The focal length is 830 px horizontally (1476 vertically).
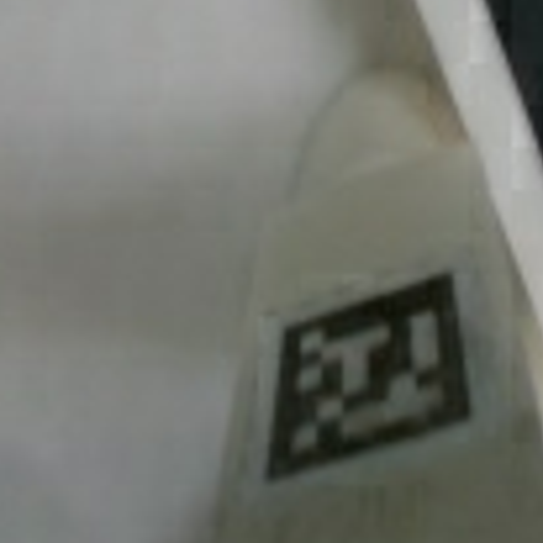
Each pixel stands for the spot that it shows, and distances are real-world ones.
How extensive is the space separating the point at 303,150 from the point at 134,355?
4.0 centimetres

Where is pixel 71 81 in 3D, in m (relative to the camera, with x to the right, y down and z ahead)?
(-0.035, -0.019, 0.147)

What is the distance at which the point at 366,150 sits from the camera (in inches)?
5.62

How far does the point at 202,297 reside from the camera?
153 millimetres

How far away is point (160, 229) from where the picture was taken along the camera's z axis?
0.151m

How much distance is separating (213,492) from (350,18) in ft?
0.193

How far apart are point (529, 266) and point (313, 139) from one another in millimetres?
39

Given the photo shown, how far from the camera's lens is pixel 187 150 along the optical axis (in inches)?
5.81

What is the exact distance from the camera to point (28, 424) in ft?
0.536

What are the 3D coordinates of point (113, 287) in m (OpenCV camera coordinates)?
(-0.029, 0.002, 0.155)

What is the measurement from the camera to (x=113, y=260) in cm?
15.4

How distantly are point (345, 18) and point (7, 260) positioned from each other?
0.220ft

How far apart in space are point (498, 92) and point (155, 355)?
0.069 metres

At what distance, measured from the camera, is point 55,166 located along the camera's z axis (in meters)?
0.151

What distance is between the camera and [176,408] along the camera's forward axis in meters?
0.159

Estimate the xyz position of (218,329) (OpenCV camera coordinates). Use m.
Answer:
(-0.010, 0.006, 0.154)

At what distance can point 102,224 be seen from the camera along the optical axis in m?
0.152
